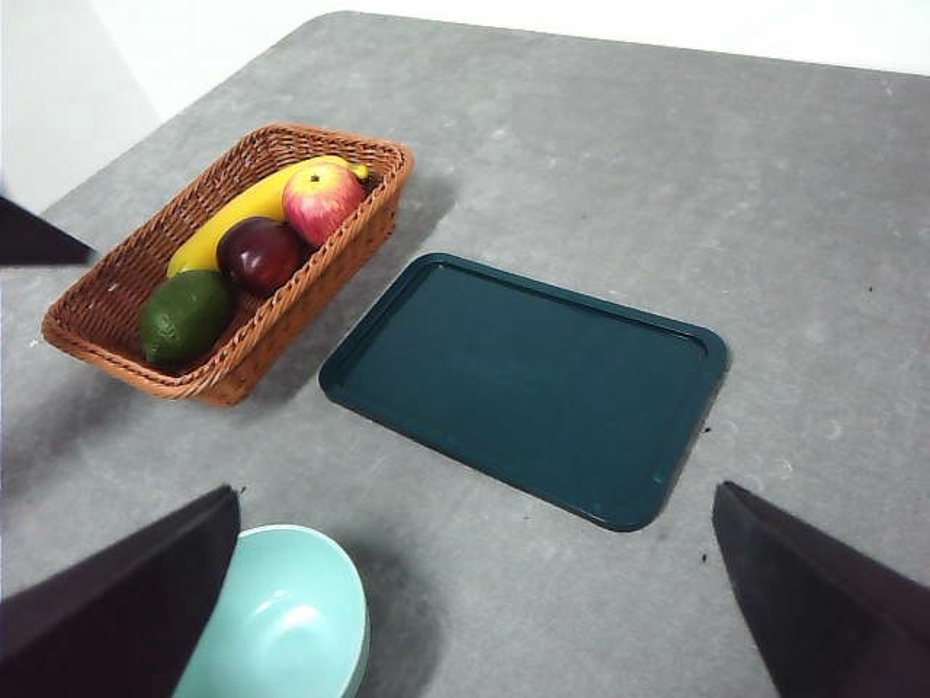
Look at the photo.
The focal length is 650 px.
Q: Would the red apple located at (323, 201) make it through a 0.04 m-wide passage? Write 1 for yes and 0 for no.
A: 0
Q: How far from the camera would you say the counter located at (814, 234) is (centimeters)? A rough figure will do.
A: 51 cm.
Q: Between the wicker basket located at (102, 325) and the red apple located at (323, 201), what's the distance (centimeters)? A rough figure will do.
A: 21 cm.
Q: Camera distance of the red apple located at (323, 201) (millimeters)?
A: 535 mm.
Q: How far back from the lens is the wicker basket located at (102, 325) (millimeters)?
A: 546 mm.
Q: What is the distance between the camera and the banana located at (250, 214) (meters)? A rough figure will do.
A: 0.58 m.
